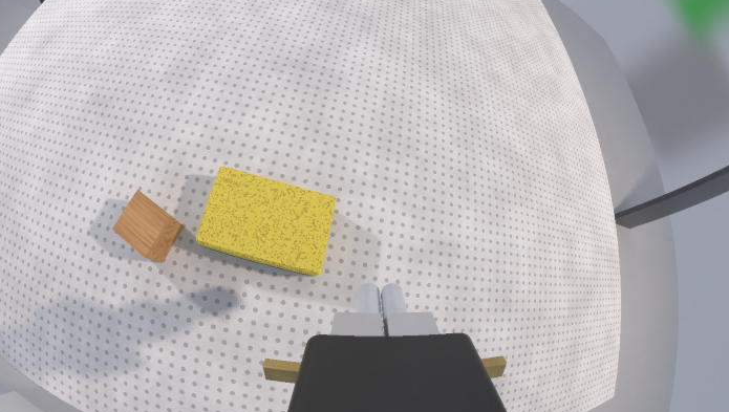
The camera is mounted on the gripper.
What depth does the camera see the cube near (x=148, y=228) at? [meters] 0.185m, roughly.
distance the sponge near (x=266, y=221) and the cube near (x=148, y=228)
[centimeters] Somewhere around 9.8cm.
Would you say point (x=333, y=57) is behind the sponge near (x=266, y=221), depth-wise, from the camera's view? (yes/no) Yes
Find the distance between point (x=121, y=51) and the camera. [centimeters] Depth: 24.7cm.
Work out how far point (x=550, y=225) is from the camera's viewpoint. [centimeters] Point (x=550, y=225) sits about 36.2cm away.
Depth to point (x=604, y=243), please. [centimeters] Approximately 40.1cm.
